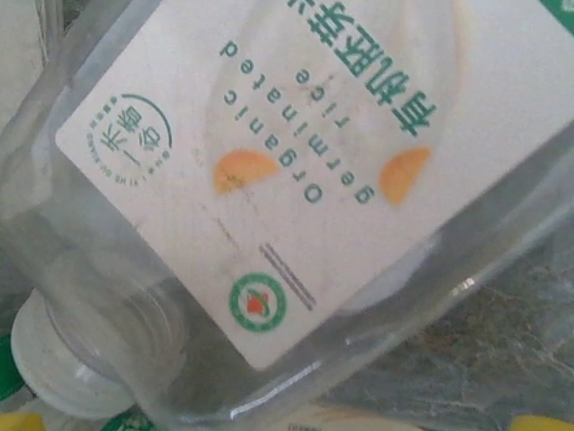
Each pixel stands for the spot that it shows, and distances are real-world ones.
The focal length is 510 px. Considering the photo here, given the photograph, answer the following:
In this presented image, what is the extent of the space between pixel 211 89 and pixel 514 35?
48mm

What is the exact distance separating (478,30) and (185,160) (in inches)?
2.05

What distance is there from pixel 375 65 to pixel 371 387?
97 mm

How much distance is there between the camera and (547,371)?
133mm

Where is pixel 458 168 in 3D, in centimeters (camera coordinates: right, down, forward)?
(2.7, -0.7, 8.2)

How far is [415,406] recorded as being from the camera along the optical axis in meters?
0.143

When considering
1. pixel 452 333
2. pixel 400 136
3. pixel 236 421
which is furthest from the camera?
pixel 452 333

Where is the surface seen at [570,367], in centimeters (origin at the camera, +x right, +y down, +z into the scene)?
(7.4, 4.0, 13.2)

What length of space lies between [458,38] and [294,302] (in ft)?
0.167

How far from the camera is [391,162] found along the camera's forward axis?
0.277ft

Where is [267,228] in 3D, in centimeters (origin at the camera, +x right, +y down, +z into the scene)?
(-0.4, 0.2, 9.1)

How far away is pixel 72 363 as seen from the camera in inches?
4.61

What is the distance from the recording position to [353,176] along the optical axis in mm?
86

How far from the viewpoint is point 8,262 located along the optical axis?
0.420 feet

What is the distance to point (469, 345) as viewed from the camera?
0.449 ft

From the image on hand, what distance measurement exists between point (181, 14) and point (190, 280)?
0.047 m

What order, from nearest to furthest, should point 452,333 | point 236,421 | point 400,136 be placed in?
point 400,136 < point 236,421 < point 452,333

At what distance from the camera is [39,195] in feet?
0.326

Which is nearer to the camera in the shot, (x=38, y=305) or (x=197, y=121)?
(x=197, y=121)

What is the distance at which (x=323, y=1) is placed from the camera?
83 millimetres

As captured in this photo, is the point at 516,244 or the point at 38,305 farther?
the point at 38,305
